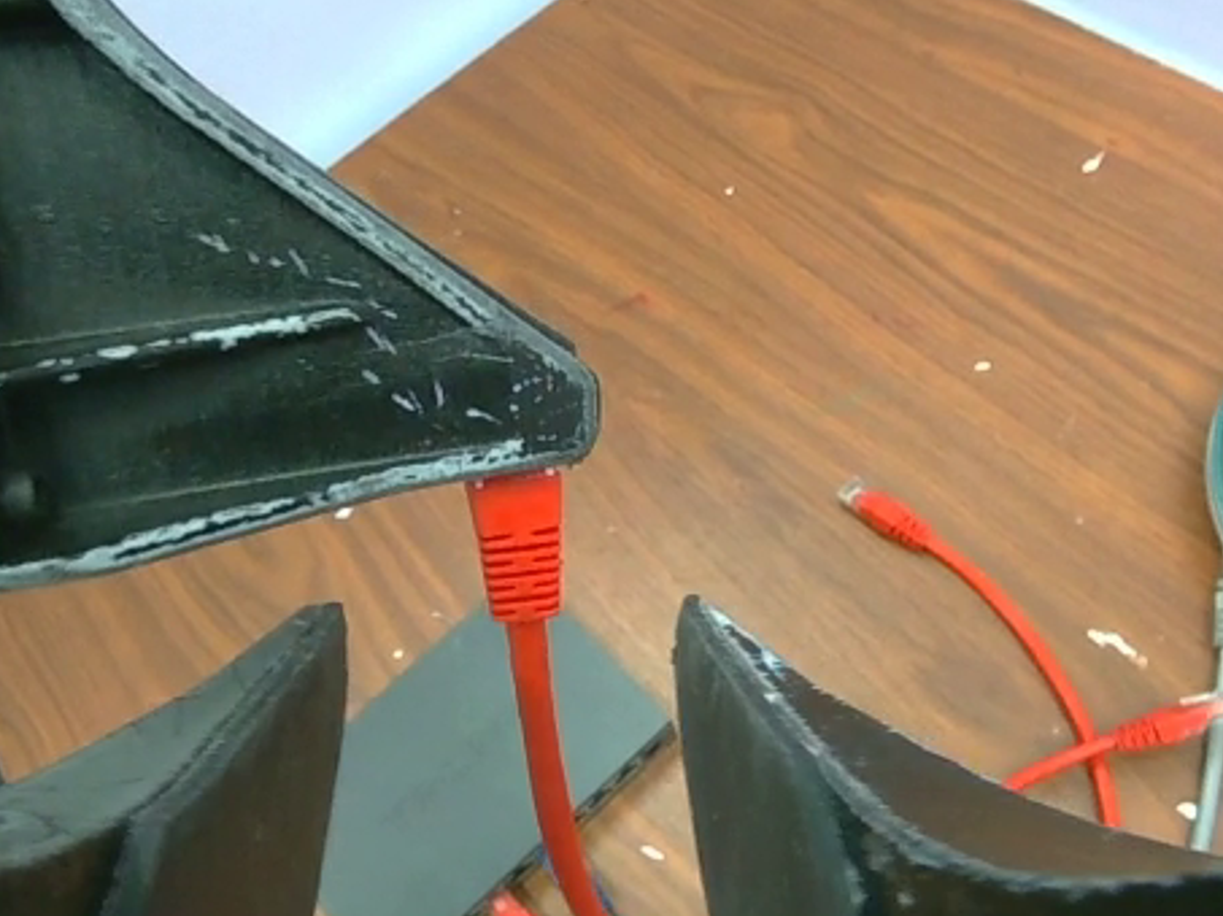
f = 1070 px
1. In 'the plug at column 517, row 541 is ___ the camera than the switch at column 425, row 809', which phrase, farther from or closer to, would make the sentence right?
Closer to
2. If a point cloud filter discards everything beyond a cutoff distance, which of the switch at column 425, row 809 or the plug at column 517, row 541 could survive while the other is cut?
The plug
